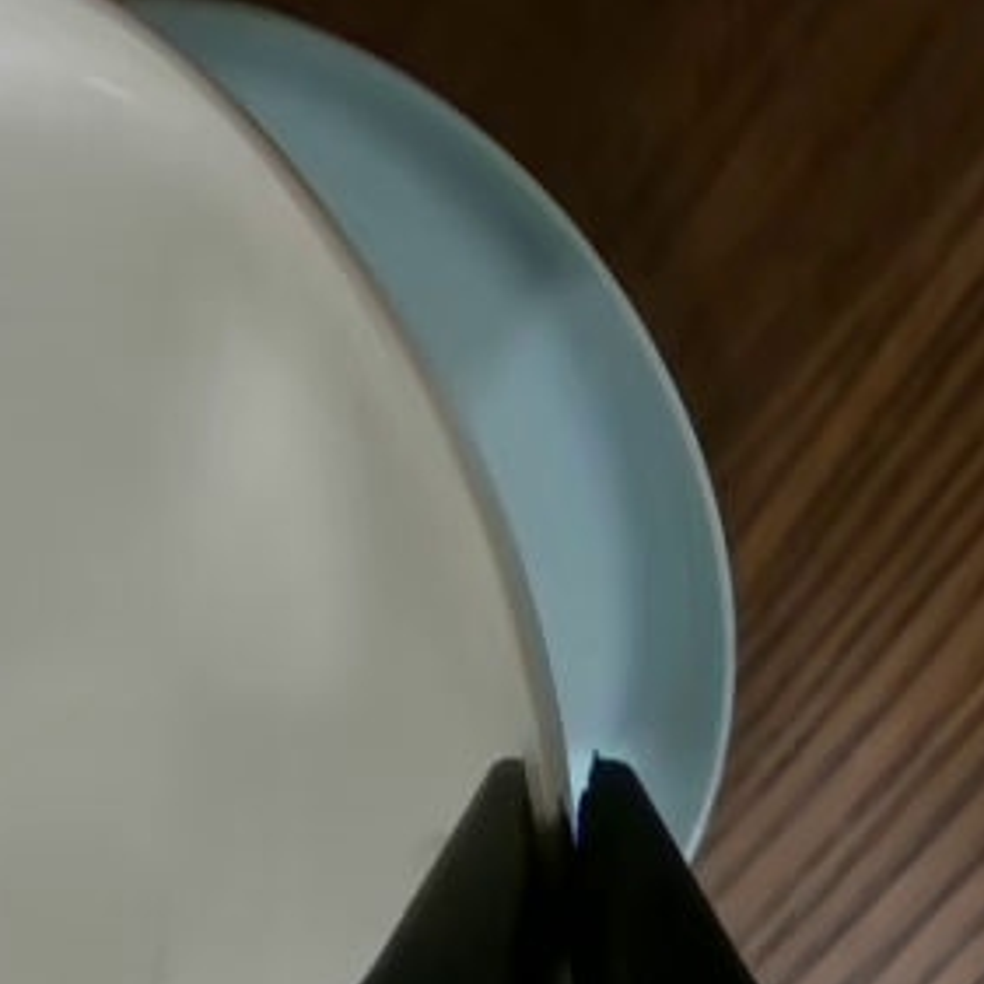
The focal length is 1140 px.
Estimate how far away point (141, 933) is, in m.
0.115
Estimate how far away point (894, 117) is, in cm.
15.5
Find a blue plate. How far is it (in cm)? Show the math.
Pixel: (495, 281)
Opposite edges: (304, 24), (724, 756)
Size in pixels = √((724 - 304)² + (756 - 24)²) = 844 px
Real size ≈ 12.7 cm
Depth = focal length · real size / size in pixels = 1140 · 12.7 / 844 = 17.2 cm
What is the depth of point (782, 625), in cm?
17.3
